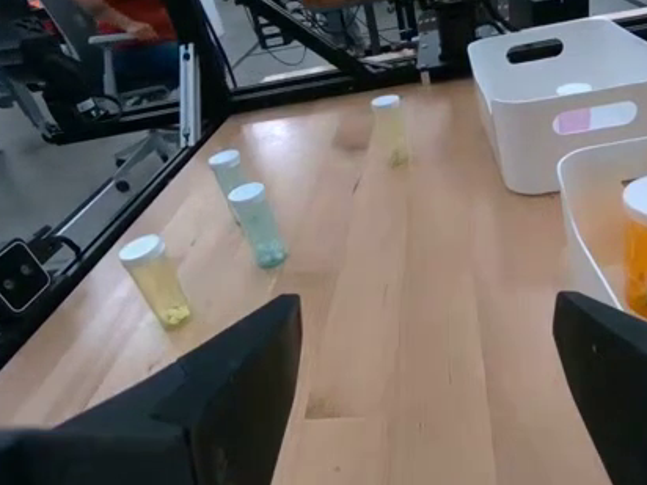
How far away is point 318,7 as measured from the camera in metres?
1.928

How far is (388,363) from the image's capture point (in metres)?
0.286

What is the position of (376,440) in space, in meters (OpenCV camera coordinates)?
(0.026, 0.096, 0.247)

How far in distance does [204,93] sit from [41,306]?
0.432 meters

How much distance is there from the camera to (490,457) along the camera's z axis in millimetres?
222

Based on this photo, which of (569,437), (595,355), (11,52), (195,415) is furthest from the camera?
(11,52)

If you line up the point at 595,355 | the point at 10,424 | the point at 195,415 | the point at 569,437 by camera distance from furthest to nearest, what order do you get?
1. the point at 10,424
2. the point at 569,437
3. the point at 595,355
4. the point at 195,415

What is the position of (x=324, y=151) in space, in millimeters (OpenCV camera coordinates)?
(3, -101, 569)

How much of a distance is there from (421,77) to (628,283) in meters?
0.493

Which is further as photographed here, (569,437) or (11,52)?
(11,52)

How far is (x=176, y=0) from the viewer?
713 mm

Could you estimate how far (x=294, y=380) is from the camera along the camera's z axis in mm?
100

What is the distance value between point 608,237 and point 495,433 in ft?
0.418

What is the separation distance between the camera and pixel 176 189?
0.587 m

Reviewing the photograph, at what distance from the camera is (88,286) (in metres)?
0.453

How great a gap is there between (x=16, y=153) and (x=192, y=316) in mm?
4319

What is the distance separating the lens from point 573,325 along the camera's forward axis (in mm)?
92

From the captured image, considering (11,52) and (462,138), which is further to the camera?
(11,52)

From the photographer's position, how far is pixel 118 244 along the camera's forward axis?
50.5 centimetres

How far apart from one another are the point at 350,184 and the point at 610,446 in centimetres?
41.4

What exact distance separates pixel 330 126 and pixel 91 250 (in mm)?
300

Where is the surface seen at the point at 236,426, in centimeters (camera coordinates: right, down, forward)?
(-1.2, 2.6, 7.4)

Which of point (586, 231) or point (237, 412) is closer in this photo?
point (237, 412)
